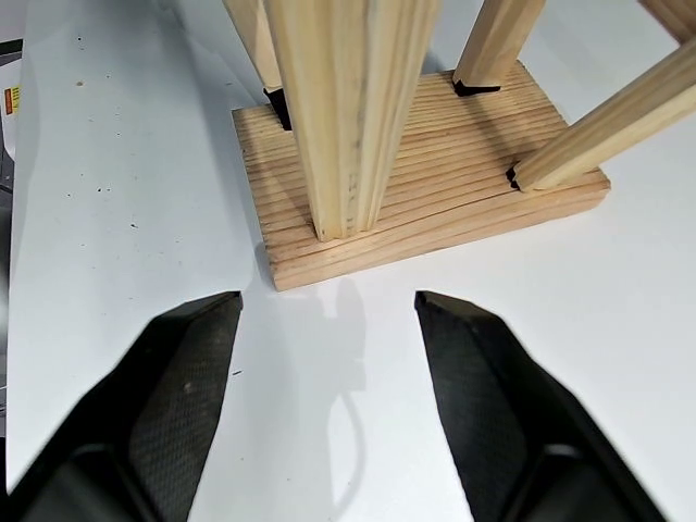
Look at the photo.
| the spot at pixel [186, 346] compared to the spot at pixel [241, 190], nearer | the spot at pixel [186, 346] |
| 3D distance between the spot at pixel [94, 289] and the spot at pixel [186, 346] | 18.2 centimeters |
| distance the spot at pixel [268, 418] to the spot at pixel [339, 406] | 4.0 centimeters |
| depth of the spot at pixel [46, 69] | 26.8 centimeters |
| point-to-point distance the spot at pixel [241, 190]–the spot at pixel [193, 450] | 19.6 centimeters |
